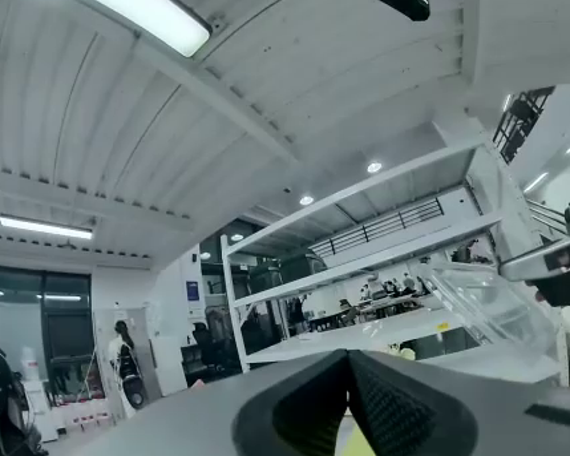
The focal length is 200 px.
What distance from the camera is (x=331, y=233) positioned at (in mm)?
1746

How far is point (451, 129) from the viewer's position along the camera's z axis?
1272 millimetres

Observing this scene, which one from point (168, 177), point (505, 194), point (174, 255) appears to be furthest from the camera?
point (174, 255)

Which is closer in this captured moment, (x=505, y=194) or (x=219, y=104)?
(x=505, y=194)

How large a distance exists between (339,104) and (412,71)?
28.96 inches

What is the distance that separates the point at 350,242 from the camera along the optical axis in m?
7.39

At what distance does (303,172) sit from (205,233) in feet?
5.97

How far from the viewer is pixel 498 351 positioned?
0.64 metres

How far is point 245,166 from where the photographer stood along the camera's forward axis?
2.34 m

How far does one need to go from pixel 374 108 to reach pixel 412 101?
38.1 centimetres

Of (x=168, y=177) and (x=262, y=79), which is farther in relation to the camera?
(x=168, y=177)

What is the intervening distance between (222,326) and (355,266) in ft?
15.23

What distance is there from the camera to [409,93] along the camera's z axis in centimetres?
153.4

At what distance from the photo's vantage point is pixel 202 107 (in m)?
1.57

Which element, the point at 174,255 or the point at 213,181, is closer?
the point at 213,181

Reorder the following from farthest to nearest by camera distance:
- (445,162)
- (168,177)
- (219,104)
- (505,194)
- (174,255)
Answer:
(174,255) > (168,177) > (219,104) > (445,162) > (505,194)

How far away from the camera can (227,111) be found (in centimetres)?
142.4

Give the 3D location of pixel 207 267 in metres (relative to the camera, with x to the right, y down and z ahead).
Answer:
(-2.140, 1.048, 5.516)

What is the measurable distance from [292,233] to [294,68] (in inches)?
50.50

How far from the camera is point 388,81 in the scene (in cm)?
145.4

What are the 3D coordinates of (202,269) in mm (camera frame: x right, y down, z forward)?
(-2246, 1059, 5395)

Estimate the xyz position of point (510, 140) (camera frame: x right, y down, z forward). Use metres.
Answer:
(5.158, -2.422, 2.747)

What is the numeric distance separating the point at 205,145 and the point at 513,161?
618.5cm
